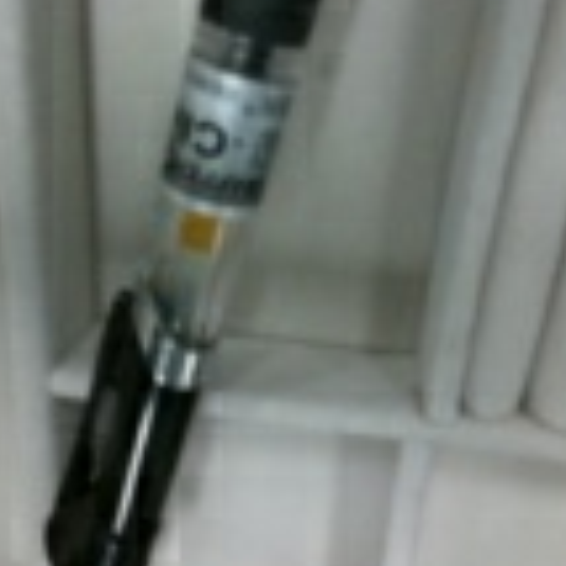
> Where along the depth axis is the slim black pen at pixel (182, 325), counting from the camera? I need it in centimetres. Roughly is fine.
10 cm
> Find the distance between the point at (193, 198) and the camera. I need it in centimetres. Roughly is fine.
9 cm
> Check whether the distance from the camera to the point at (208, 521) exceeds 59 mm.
Yes
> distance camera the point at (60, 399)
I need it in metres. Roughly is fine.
0.12 m
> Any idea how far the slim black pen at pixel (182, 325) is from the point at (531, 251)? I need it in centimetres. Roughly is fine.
4 cm
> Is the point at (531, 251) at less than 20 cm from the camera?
Yes
